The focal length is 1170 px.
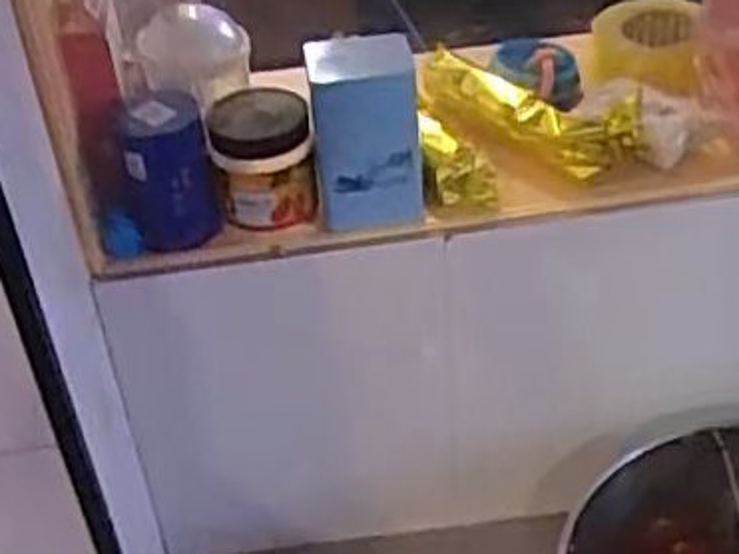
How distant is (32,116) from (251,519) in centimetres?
46.3

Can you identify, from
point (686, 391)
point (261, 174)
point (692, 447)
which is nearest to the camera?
point (261, 174)

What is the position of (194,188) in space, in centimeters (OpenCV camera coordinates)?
(-12.5, -6.3, 84.0)

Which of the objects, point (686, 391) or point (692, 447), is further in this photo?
point (686, 391)

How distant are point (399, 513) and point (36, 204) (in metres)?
0.479

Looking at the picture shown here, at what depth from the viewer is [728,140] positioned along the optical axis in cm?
88.8

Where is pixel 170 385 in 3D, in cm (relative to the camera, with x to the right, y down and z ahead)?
(-16.9, 9.2, 99.2)

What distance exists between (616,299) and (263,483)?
0.362m

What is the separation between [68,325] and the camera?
0.840m

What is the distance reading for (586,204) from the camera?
899 millimetres

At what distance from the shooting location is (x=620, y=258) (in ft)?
3.113

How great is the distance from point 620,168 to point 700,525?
0.359m

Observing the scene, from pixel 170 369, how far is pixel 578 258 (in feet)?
1.153

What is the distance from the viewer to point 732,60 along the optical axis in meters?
0.901

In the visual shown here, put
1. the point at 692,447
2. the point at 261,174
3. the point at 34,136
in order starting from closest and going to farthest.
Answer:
the point at 34,136 < the point at 261,174 < the point at 692,447

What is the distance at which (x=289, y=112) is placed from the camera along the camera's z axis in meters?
0.862

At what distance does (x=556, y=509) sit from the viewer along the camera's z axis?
1088 millimetres

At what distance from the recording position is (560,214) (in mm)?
899

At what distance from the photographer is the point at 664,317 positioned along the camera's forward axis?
1.009 m

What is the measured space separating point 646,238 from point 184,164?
1.218 feet

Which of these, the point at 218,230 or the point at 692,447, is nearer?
the point at 218,230

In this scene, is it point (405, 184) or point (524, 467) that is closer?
point (405, 184)

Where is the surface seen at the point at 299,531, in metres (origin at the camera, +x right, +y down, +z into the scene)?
(-0.065, 0.237, 1.087)
